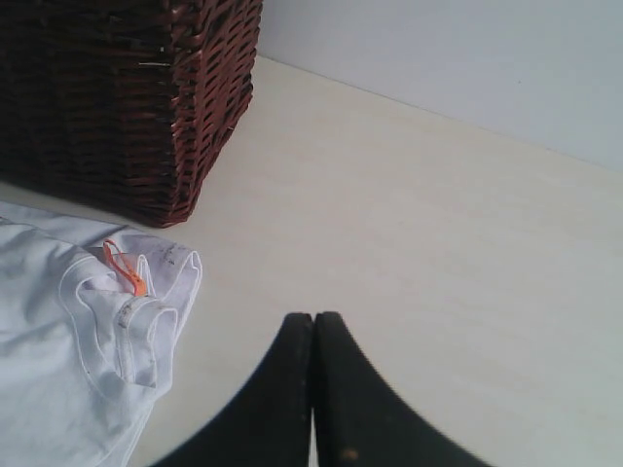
larger camera distance point (43, 216) or point (343, 174):
Point (343, 174)
closer to camera (point (239, 104) vs point (123, 408)):
Point (123, 408)
distance point (191, 270) to point (343, 174):
21.4 cm
far object point (348, 377) vs point (191, 270):
Point (191, 270)
viewer distance to point (186, 428):
37.3 cm
